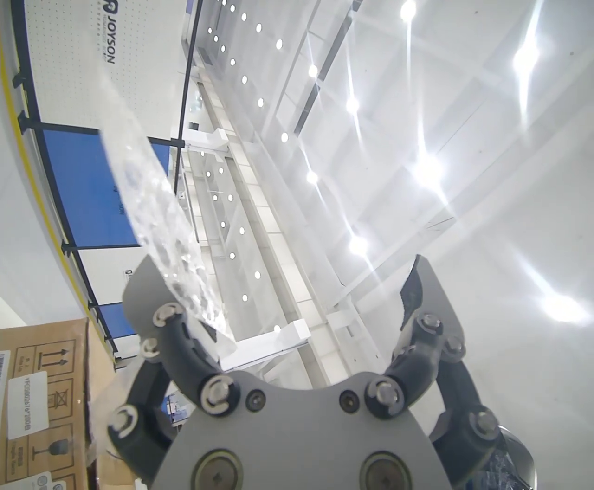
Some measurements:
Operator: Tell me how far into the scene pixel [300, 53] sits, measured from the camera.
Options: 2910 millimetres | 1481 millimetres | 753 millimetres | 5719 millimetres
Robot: 5719 millimetres
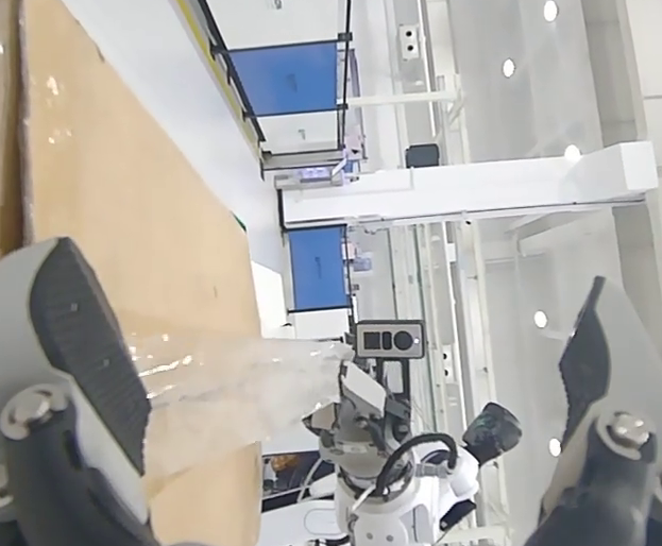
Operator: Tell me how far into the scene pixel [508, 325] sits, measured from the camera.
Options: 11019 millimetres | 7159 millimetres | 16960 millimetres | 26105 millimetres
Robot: 7159 millimetres
